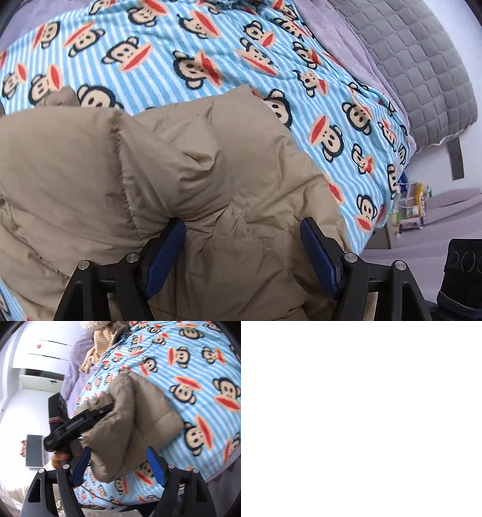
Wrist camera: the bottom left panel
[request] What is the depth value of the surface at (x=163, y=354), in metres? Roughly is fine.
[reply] 0.19 m.
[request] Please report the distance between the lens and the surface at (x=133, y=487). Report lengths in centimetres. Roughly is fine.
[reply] 23 cm.
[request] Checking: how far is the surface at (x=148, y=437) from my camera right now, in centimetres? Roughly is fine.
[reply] 19 cm.
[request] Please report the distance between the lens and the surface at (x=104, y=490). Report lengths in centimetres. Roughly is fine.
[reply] 34 cm.
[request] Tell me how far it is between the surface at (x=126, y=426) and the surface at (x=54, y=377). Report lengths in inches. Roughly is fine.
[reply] 104 in.
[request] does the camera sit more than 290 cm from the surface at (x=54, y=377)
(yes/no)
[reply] No.
